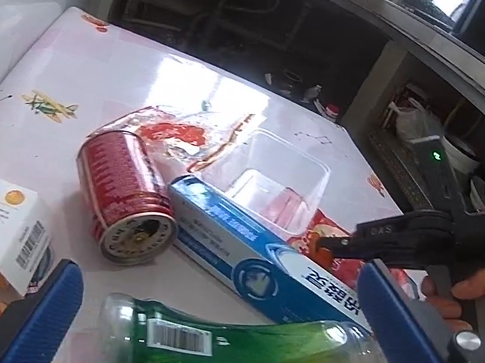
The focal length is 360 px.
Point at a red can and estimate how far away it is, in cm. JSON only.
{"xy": [123, 185], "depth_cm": 24.3}
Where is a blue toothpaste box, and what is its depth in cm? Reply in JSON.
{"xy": [223, 238], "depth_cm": 27.6}
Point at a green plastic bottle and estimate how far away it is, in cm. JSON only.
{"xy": [162, 362], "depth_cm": 15.1}
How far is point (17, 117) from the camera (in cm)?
33.6
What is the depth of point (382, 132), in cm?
117.3
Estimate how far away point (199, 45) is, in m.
1.583
